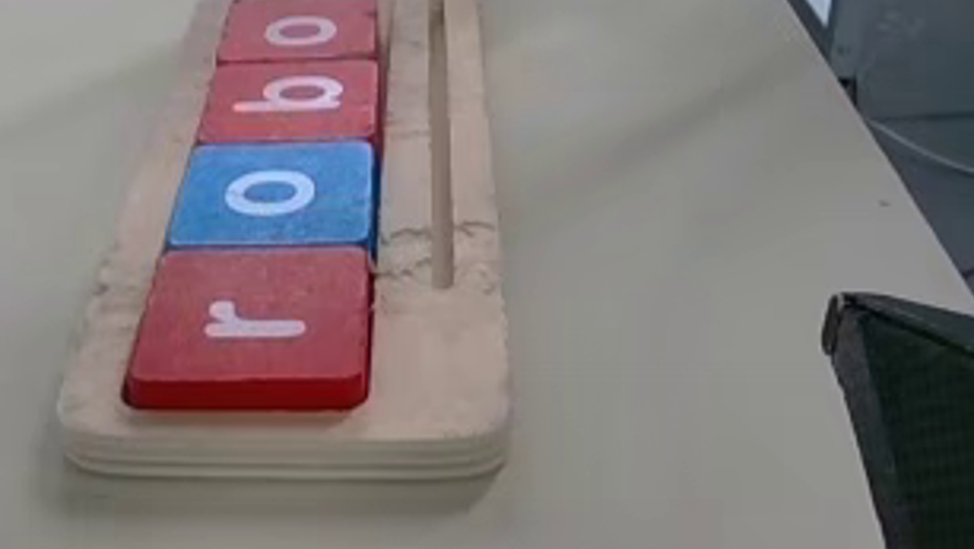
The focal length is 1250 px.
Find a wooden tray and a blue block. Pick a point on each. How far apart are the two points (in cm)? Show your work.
Wooden tray: at (433, 417), depth ≈ 15.3 cm
Blue block: at (249, 195), depth ≈ 18.9 cm
Offset across the image ≈ 3.8 cm
Depth offset = 18.9 - 15.3 = 3.6 cm
Straight-line distance = sqrt(offset across the image^2 + depth offset^2) = sqrt(3.8^2 + 3.6^2) = 5.2 cm
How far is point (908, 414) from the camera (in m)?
0.09
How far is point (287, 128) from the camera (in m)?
0.21
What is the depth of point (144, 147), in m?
0.23
